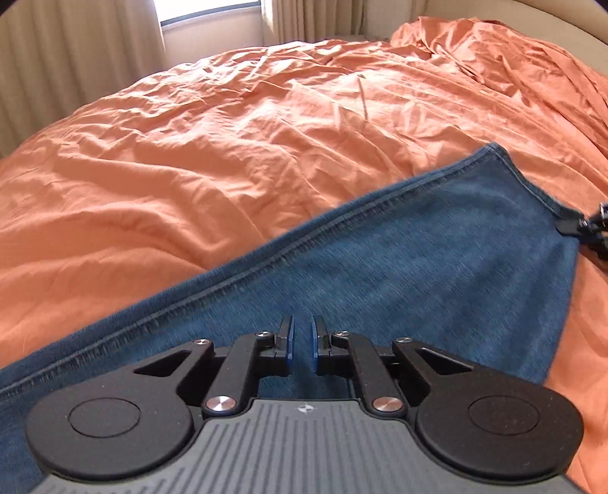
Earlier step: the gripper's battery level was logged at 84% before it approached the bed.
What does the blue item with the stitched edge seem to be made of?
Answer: Woven fabric, perhaps denim
Is the spot at pixel (x=386, y=274) farther from the camera than the orange bed sheet at (x=227, y=152), or is it the other way around?
Answer: the orange bed sheet at (x=227, y=152)
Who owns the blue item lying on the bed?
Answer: The photo can't show who owns the blue item.
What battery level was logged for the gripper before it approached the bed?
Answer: The gripper's battery level was logged at 84%.
So how far away from us is the spot at pixel (x=474, y=384) in this picture?
Answer: ~2.4 in
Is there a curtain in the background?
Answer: Yes, beige curtains hang beside the window at the back.
How far does the camera sit from the spot at pixel (x=378, y=74)?
Answer: ~21.0 in
I'd like to know the distance between the spot at pixel (x=474, y=384) and the orange bed sheet at (x=227, y=152).
Answer: ~12.5 in
